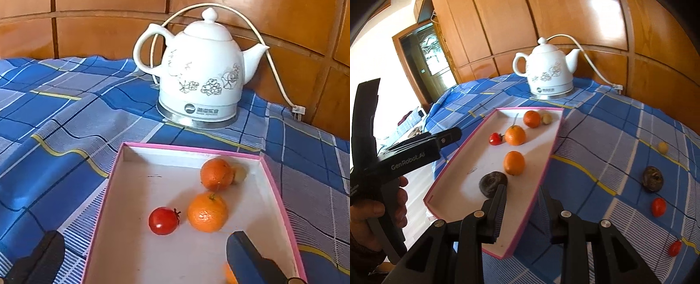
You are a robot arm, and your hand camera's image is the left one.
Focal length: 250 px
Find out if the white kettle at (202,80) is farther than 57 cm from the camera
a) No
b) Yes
a)
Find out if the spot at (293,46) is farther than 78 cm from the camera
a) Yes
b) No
b)
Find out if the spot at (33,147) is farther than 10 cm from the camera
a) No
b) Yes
b)
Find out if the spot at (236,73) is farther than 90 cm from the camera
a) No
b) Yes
a)
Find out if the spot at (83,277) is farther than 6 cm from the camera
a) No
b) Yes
b)
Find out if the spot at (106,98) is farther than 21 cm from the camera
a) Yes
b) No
a)
